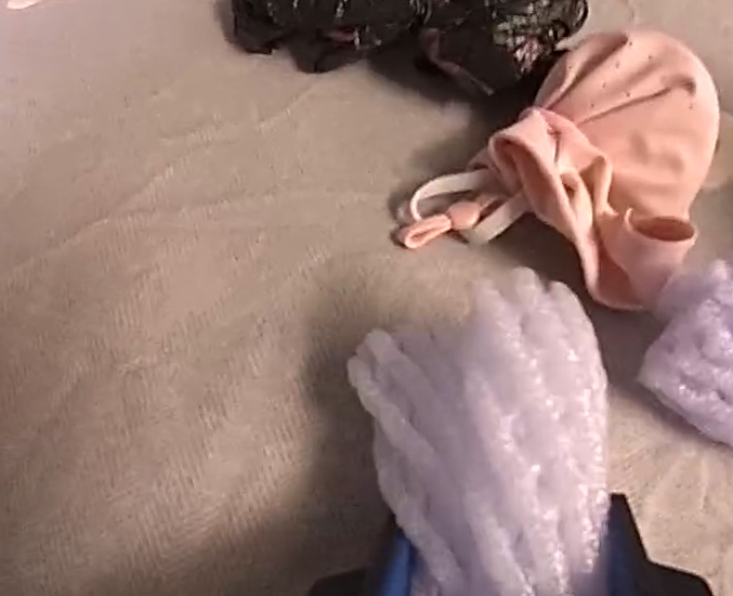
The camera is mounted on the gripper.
In this picture, how far from the camera is the spot at [62, 363] (centimetres)? Tell me briefly.

Looks like 15.1 centimeters.

Could you estimate how far the spot at [296, 328] is from the camera (centimetres)? Answer in a sentence.

It's 16.0 centimeters away.

the depth at the spot at [716, 456] (centimetres)? Tell me briefly.

14.3 centimeters.

how far the spot at [716, 456] from the spot at [62, 363]
Report lengths in centimetres. Tell me briefly.

Roughly 16.2 centimeters in a straight line.

Could you estimate how much farther the spot at [17, 21] is from the camera than the spot at [114, 163] (centimetres)? Tell me briefly.

Just about 4.6 centimeters.

Is distance camera to the spot at [424, 458] smaller than 7 centimeters?

nope

Depth estimate for the spot at [2, 28], please. Report lengths in centimetres. Tell me briefly.

23.5 centimeters or so.

